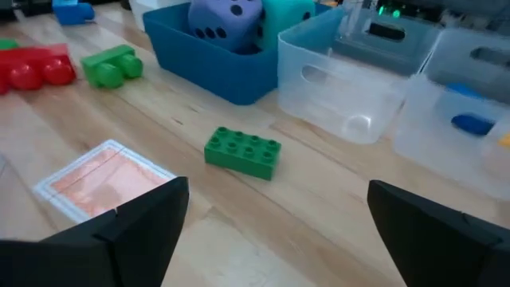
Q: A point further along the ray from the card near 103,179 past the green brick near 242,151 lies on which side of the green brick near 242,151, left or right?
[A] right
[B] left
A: A
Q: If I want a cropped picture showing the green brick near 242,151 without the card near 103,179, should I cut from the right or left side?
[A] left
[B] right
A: A
